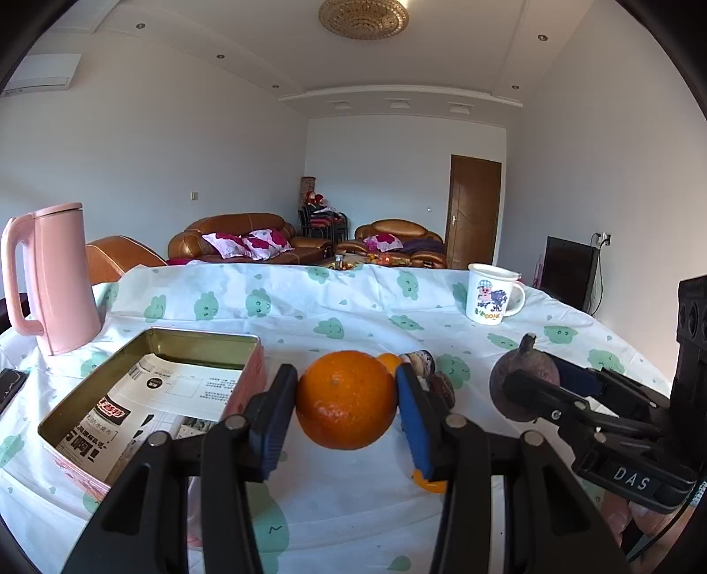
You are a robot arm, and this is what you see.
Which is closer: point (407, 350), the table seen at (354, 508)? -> table seen at (354, 508)
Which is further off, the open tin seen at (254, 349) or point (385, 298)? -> point (385, 298)
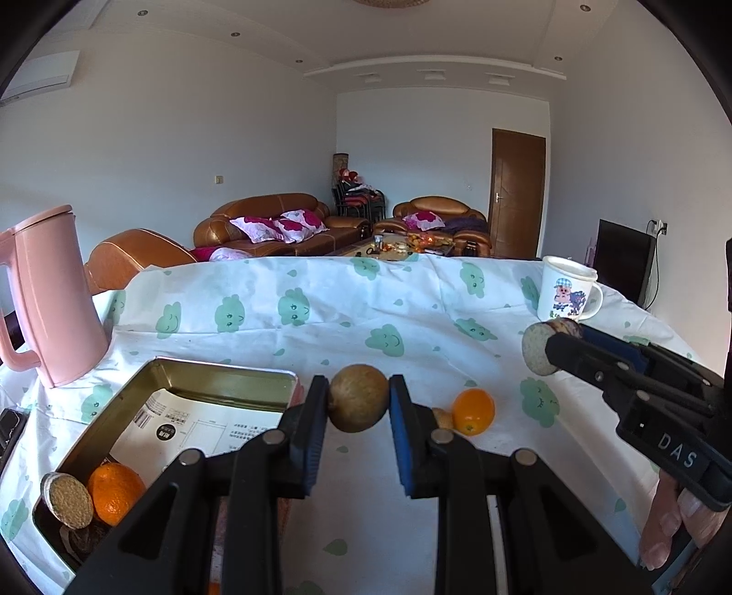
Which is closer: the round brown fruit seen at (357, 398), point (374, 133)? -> round brown fruit seen at (357, 398)
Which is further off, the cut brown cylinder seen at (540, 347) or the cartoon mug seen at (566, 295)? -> cartoon mug
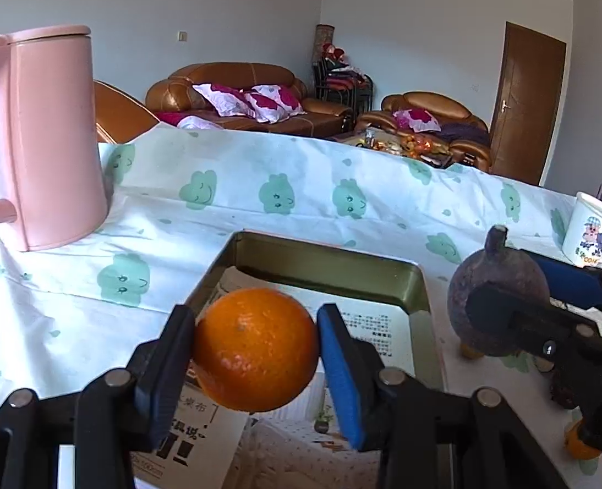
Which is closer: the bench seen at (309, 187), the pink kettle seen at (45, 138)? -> pink kettle
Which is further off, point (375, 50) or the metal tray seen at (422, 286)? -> point (375, 50)
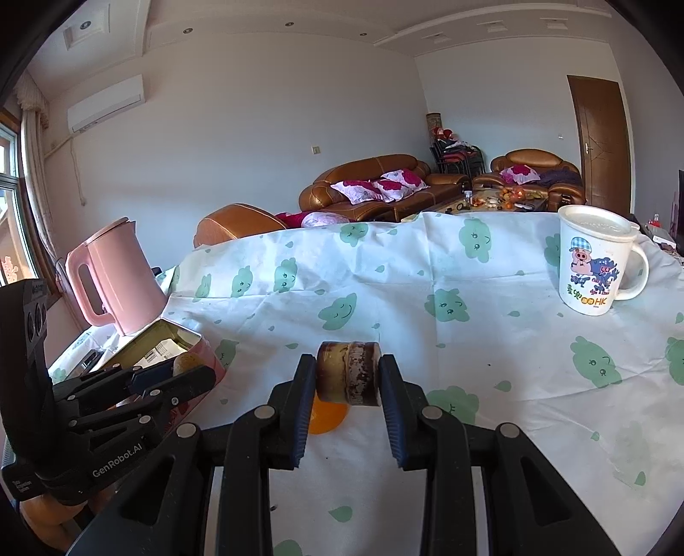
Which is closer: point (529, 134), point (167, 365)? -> point (167, 365)
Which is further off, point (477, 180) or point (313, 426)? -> point (477, 180)
